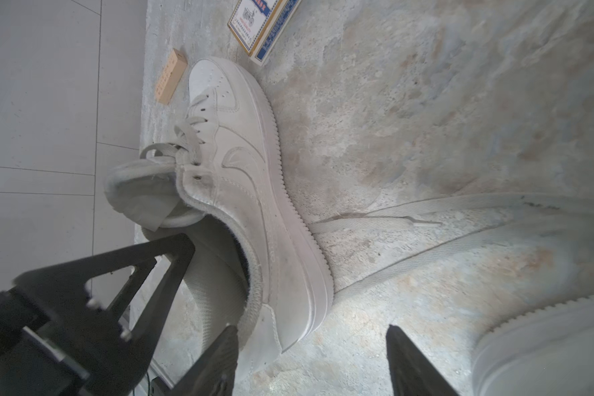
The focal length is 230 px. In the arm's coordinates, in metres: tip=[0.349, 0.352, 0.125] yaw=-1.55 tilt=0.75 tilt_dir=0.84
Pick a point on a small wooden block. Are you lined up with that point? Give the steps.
Small wooden block: pixel (169, 75)
Spot straight below the gripper: (385, 277)
Offset right in the picture ≈ -0.312 m
Offset up in the picture ≈ 0.241 m
Picture right, in the arm's axes = (cos(yaw), sin(yaw)) = (cos(-1.55), sin(-1.55)) = (0.021, -1.000)
Picture up, in the arm's axes = (-sin(yaw), cos(yaw)) = (1.000, 0.021)
Move = offset right × picture right + offset up × picture up = -0.312 × (0.021, -1.000) + 0.241 × (1.000, 0.021) = (0.234, 0.317) m
Goal = tip + move = (0.349, 0.352) + (0.234, 0.317) = (0.583, 0.669) m
Length of the move = √(0.234² + 0.317²) = 0.394 m
Lined up (within 0.02 m)? 0.394 ≥ 0.02, so no
